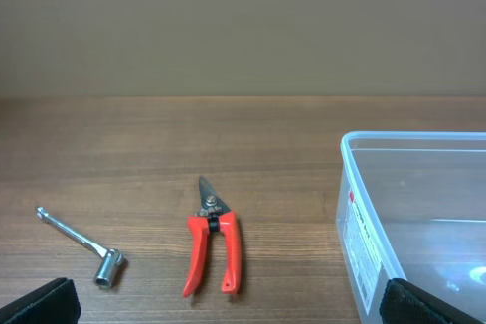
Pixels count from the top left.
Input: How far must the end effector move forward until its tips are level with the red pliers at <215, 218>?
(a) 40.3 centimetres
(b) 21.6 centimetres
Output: (b) 21.6 centimetres
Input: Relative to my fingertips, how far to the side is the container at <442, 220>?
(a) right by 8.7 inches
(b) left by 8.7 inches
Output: (a) right by 8.7 inches
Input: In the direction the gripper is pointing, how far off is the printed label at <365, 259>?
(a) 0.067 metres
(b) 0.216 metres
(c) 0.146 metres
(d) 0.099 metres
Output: (d) 0.099 metres
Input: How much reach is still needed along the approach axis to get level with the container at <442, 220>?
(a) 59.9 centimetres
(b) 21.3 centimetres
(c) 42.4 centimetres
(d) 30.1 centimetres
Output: (b) 21.3 centimetres
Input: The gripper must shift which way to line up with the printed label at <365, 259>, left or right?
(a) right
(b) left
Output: (a) right
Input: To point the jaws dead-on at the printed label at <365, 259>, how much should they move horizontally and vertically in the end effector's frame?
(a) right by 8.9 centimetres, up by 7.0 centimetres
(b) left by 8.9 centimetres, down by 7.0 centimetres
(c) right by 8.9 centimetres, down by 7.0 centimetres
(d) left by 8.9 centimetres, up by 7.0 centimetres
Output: (c) right by 8.9 centimetres, down by 7.0 centimetres
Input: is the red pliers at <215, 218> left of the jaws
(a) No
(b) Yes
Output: (b) Yes
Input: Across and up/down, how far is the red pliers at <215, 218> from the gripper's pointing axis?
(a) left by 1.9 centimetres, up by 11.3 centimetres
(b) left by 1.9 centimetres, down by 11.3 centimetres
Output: (b) left by 1.9 centimetres, down by 11.3 centimetres
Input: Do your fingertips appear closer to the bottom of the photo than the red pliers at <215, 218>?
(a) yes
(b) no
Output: (a) yes
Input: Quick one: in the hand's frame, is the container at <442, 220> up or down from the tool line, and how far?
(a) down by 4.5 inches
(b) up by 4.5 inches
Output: (a) down by 4.5 inches
